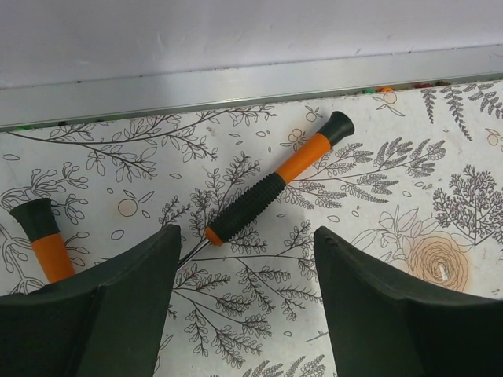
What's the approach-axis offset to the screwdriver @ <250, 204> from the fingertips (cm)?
approximately 1.0cm
